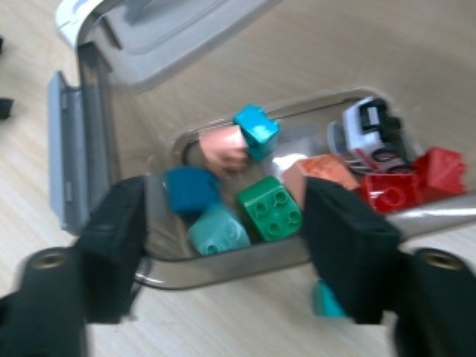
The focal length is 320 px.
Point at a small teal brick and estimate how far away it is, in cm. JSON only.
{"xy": [259, 128], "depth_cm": 23.9}
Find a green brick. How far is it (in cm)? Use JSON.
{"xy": [268, 206], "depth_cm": 22.6}
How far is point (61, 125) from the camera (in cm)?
16.1
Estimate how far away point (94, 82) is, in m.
0.16
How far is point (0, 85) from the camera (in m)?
0.34
